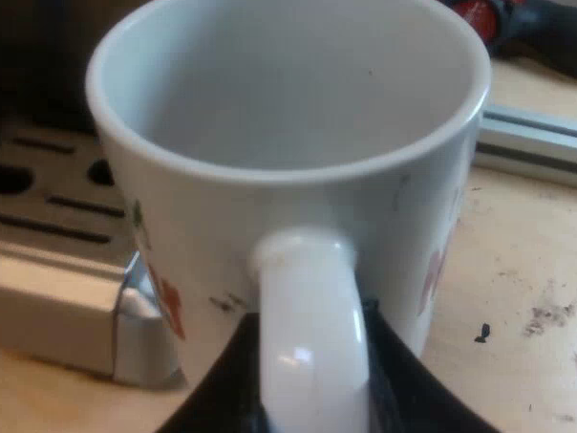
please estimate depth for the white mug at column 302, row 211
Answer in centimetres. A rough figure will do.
Looks like 10cm.
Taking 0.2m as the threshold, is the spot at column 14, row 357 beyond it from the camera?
Yes
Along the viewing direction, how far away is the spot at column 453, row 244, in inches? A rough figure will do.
It's roughly 13in from the lens.
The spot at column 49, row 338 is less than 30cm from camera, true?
Yes
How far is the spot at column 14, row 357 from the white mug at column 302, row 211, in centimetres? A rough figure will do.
Estimated: 21cm.
